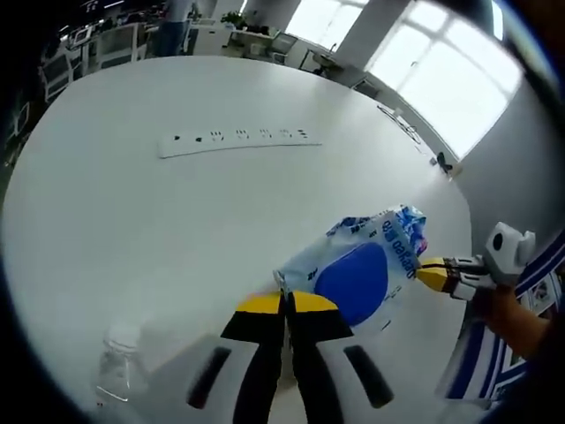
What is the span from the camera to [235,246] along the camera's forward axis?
0.174m

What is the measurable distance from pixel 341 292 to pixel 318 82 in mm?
854

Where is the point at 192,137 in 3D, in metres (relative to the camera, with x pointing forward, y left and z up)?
(0.229, 0.137, 0.105)

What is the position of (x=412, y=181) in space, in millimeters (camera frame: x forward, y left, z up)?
(477, -387, 88)

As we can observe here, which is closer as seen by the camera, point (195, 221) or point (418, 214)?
point (195, 221)

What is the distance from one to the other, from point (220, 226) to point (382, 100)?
255.5cm

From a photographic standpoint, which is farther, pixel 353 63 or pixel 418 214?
pixel 353 63

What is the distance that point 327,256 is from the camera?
14.9 centimetres

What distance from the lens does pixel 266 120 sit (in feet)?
1.053

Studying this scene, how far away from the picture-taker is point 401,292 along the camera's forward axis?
184 millimetres

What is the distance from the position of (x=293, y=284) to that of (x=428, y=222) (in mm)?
452

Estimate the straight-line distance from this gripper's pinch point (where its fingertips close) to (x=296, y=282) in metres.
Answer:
0.009

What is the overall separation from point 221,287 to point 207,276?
0.60 inches

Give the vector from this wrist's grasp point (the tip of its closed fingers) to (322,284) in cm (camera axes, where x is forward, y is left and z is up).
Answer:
(1.1, -3.0, -0.8)

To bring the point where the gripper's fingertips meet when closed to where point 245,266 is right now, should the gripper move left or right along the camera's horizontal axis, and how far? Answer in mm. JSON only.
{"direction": "left", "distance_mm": 37}

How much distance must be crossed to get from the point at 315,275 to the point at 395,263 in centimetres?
13.3

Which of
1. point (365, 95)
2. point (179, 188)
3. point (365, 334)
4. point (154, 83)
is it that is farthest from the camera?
point (365, 95)

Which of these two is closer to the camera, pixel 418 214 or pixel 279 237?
pixel 279 237

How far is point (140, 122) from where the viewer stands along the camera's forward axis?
205mm

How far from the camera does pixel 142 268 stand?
0.123 meters

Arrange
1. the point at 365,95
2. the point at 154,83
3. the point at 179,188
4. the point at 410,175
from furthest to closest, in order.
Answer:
the point at 365,95 > the point at 410,175 > the point at 154,83 > the point at 179,188

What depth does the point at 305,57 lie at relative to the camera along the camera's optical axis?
2.094 m

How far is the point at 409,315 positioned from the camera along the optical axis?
204 mm

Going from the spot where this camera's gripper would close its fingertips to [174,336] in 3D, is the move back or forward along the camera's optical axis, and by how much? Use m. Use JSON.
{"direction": "back", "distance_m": 0.019}

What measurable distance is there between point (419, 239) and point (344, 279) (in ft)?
0.836

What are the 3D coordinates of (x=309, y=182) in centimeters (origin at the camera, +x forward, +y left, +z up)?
(26.8, -3.2, 4.0)

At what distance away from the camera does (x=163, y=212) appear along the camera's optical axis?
16.0 cm
